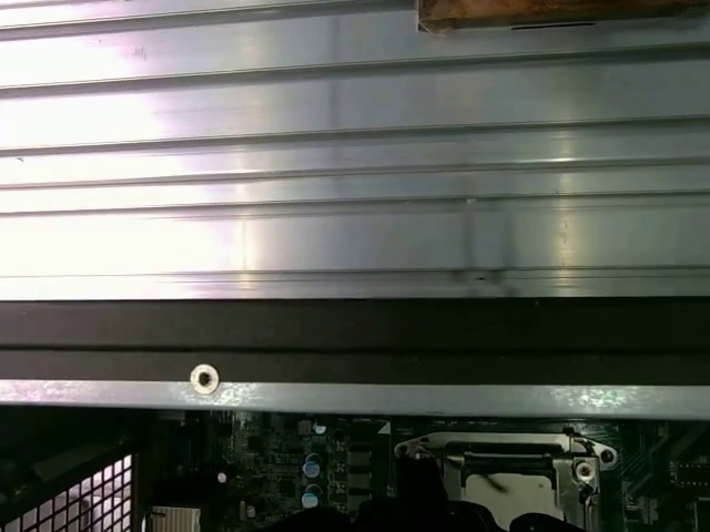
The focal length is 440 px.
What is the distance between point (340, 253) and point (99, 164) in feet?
0.444

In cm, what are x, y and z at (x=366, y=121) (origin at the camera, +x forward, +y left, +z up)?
(21.9, -0.5, 7.6)

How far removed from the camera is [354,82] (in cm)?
22.0

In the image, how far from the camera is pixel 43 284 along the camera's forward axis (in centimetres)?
23.0

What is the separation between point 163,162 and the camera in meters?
0.226

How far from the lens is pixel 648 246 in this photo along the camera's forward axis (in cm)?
20.9

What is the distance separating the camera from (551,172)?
0.698 ft

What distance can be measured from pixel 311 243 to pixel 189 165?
2.96 inches

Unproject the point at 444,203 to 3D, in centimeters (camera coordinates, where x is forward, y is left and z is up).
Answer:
(21.6, -4.3, 3.4)

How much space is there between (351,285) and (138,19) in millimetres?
179

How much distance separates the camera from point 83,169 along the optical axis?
0.750 ft

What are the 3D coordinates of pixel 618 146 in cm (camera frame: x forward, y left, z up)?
(21.0, -12.7, 6.1)

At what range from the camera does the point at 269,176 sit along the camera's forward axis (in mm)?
222

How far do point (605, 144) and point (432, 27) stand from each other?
103 millimetres

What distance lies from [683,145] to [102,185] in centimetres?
29.1

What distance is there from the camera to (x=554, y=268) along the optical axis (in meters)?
0.212

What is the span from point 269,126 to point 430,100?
8.2 cm

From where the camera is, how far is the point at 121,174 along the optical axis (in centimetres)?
22.7
